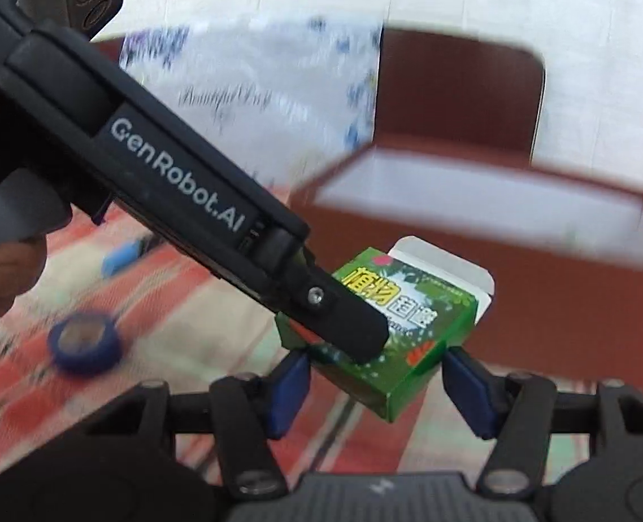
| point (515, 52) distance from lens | 40 centimeters |
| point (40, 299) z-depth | 31 centimeters |
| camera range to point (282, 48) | 50 centimeters |
